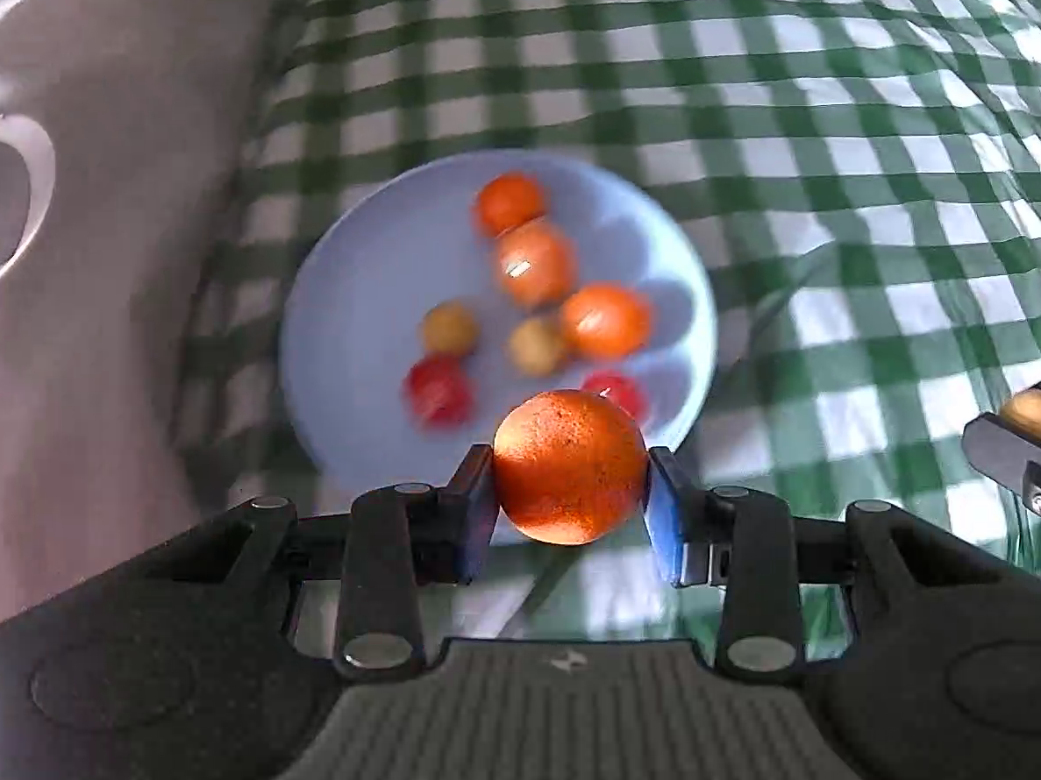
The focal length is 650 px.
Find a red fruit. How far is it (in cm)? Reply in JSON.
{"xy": [434, 389], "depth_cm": 26.6}
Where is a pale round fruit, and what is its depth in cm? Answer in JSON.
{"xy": [449, 329], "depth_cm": 28.5}
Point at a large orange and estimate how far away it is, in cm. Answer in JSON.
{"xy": [571, 460], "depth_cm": 12.6}
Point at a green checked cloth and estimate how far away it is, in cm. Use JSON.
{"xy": [901, 5], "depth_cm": 45.2}
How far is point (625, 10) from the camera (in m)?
0.43
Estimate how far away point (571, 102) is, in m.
0.39
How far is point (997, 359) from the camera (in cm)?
30.3
